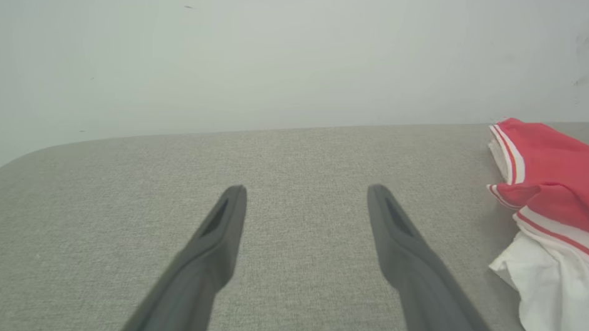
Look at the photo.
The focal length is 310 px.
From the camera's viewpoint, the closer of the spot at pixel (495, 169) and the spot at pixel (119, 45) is the spot at pixel (495, 169).
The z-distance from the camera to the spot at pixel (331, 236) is 0.254 metres.
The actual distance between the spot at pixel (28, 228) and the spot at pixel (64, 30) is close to 0.444 metres.
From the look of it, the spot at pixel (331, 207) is 0.287 metres from the camera.
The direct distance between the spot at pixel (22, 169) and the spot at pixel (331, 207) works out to 0.403 metres.
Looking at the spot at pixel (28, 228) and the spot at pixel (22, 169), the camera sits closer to the spot at pixel (28, 228).
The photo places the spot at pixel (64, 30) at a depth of 0.567 metres.
